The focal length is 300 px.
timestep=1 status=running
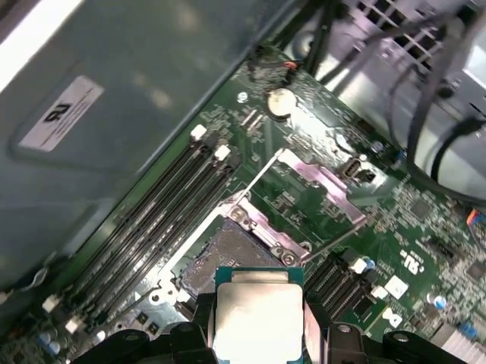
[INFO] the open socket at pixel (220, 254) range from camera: 207 millimeters
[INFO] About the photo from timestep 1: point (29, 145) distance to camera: 98 millimeters
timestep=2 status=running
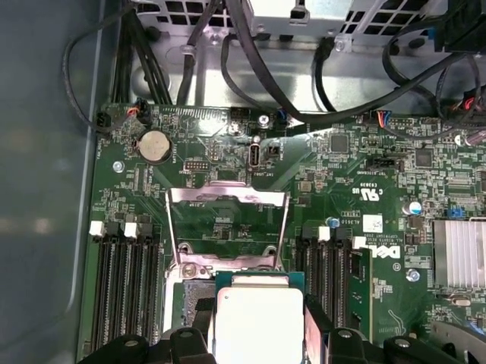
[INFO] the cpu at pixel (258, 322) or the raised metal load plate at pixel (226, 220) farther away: the raised metal load plate
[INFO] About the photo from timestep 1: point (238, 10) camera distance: 157 millimeters
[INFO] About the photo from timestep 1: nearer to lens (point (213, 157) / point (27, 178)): point (27, 178)
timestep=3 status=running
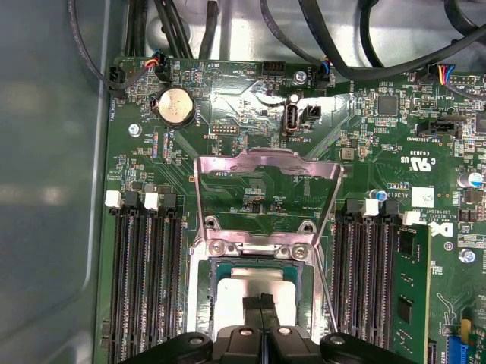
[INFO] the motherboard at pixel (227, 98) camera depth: 176 millimeters
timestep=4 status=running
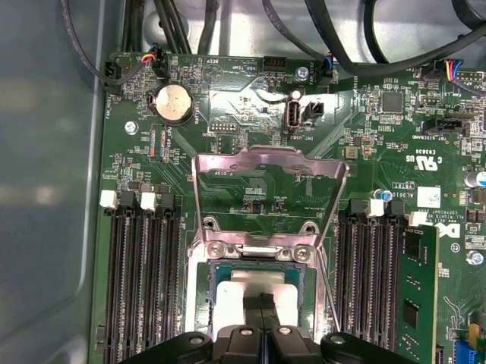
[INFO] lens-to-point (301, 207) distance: 168 millimeters
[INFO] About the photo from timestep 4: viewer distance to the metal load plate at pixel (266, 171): 168 millimeters
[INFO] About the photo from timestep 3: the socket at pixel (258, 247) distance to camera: 167 millimeters
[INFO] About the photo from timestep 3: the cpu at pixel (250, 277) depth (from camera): 164 millimeters
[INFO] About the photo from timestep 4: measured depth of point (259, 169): 168 millimeters
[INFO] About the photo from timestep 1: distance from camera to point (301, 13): 230 millimeters
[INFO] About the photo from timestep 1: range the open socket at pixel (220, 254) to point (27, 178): 127 millimeters
